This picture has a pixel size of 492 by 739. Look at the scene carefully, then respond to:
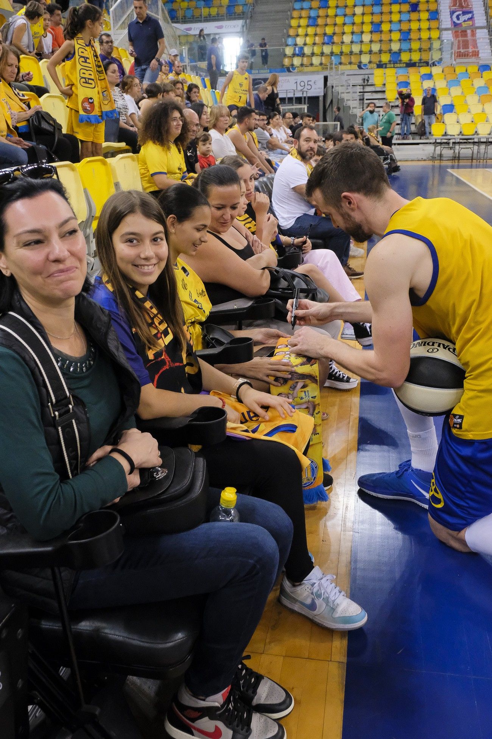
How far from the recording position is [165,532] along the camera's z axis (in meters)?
1.22

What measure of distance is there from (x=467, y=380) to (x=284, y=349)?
67 cm

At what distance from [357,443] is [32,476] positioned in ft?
6.33

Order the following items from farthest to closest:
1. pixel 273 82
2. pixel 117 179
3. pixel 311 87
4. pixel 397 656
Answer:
pixel 311 87, pixel 273 82, pixel 117 179, pixel 397 656

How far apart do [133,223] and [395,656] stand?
4.52 feet

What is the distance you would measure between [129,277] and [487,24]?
21.3m

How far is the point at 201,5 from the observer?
1938 cm

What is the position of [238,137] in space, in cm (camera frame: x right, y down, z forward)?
(-8, -265, 673)

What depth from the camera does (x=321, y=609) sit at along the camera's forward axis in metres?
1.70

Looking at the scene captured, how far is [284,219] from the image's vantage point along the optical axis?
4918 mm

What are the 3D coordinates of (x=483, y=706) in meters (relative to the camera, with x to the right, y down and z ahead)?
(0.58, 0.83, 1.44)

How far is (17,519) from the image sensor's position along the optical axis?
43.4 inches

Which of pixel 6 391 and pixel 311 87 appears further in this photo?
pixel 311 87

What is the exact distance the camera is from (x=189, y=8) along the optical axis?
751 inches

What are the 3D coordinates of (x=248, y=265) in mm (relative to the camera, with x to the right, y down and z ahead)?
(11, -450, 2553)

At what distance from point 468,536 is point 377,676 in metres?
0.58

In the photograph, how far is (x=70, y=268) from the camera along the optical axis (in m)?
1.15

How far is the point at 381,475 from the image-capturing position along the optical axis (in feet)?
7.67

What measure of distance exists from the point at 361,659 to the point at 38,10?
6313 millimetres

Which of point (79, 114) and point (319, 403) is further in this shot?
point (79, 114)

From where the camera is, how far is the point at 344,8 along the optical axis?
1936 centimetres

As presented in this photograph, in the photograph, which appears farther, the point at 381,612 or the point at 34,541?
the point at 381,612

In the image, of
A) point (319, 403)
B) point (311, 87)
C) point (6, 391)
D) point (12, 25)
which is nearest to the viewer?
point (6, 391)
